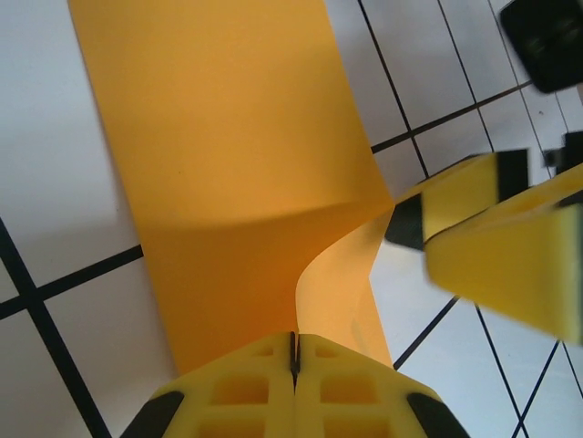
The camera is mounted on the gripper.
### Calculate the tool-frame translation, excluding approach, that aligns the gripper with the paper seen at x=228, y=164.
Left by 2.6 centimetres, up by 3.0 centimetres.

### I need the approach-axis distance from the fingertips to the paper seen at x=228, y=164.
6.6 centimetres.

